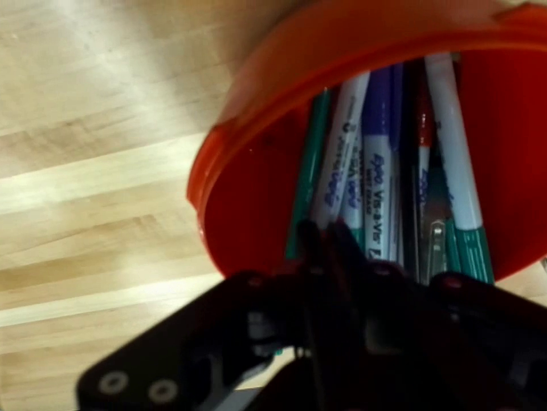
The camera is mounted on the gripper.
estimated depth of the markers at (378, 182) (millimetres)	161
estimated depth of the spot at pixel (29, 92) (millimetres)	182
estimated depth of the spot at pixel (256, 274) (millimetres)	119
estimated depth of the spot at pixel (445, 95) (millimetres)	158
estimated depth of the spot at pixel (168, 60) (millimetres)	177
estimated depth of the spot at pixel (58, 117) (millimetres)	193
